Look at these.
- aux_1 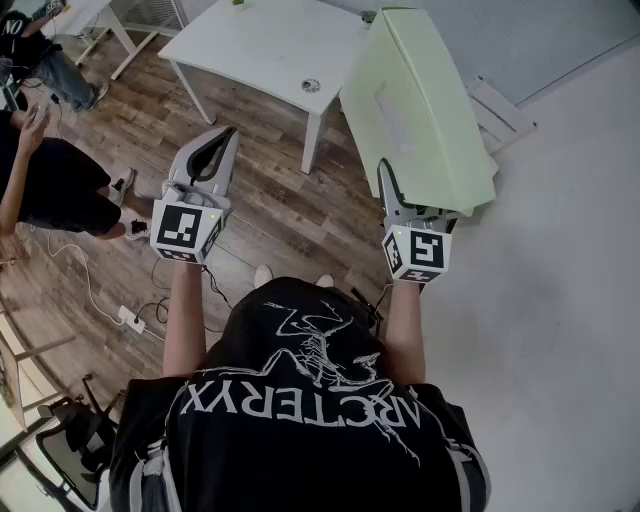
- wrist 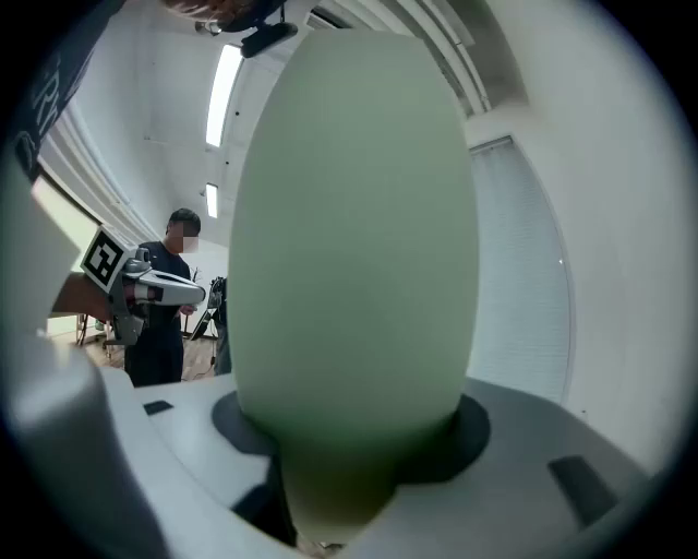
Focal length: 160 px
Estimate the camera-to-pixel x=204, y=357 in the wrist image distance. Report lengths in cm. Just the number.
236.4

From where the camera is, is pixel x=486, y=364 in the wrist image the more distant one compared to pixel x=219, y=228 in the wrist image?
no

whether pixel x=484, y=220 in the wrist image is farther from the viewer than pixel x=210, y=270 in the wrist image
no

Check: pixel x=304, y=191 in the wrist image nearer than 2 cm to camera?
no

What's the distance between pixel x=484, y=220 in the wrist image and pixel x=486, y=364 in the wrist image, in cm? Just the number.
73.3

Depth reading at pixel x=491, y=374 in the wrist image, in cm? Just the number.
54.3

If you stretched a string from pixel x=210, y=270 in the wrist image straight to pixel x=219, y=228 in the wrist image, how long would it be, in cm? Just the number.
109.5

